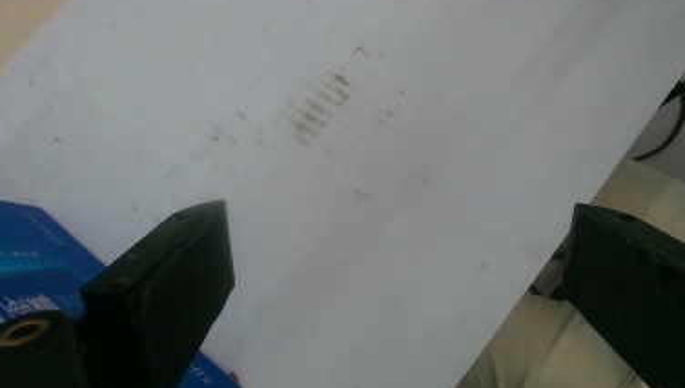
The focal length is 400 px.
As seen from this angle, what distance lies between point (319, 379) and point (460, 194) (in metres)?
0.197

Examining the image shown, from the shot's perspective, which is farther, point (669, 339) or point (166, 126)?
point (166, 126)

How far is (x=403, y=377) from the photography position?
0.321 m

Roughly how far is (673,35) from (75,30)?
57.6 cm

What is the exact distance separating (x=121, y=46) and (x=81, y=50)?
3.9 centimetres

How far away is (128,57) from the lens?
1.260ft

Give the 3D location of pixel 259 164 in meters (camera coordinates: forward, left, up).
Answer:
(0.358, 0.074, 0.026)

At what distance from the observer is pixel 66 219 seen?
35.8 cm

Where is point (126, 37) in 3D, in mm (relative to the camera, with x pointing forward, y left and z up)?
(388, 209, 152)

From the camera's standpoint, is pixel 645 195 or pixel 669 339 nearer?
pixel 669 339

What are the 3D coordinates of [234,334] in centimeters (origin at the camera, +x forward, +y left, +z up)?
(33.4, 9.0, -11.8)

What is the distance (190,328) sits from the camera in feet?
0.255

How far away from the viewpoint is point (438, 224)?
0.342m

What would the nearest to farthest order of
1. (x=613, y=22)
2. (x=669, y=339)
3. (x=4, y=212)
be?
(x=669, y=339)
(x=4, y=212)
(x=613, y=22)

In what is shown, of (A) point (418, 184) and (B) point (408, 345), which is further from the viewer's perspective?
(A) point (418, 184)

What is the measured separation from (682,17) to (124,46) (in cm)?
53.7

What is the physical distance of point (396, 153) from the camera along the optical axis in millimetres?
354

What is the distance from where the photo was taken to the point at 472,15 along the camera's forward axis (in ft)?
1.227

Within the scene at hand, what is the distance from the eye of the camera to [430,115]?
0.359 m

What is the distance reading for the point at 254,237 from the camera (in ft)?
1.139

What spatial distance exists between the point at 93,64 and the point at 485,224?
1.296 ft

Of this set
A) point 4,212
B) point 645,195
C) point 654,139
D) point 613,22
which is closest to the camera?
point 4,212

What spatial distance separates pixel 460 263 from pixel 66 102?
1.282ft
